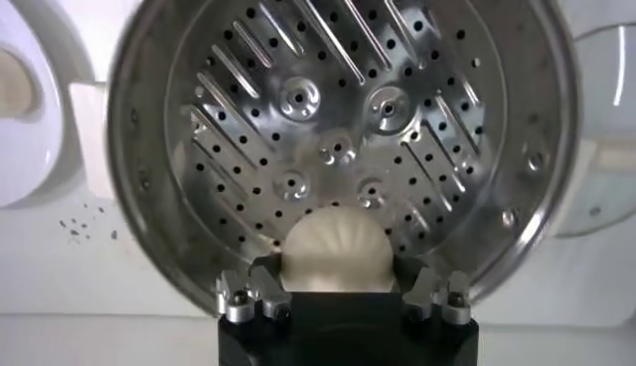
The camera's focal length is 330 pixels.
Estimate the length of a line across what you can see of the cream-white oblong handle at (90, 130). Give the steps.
Physical size ~ 7.3 cm
Edge pixels: (87, 84), (95, 194)
Apparent size = sqrt((95 - 87)**2 + (194 - 84)**2) = 110 px
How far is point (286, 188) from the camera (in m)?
0.284
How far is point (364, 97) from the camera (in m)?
0.255
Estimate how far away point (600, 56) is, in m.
0.390
